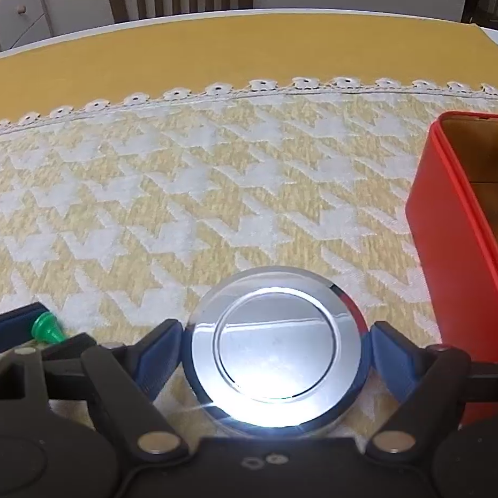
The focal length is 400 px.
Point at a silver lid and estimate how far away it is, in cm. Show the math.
Position in the image: (276, 341)
Opposite edges: (190, 341), (361, 353)
Span in pixels = sqrt((361 - 190)^2 + (353 - 341)^2) = 171 px
True span: about 5.9 cm
Distance from the camera = focal length * true span / span in pixels = 400 * 5.9 / 171 = 13.8 cm
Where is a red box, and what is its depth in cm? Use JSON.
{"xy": [478, 160], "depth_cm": 21.1}
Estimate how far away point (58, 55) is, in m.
0.374
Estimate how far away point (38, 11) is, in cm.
83.7
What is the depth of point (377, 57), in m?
0.343
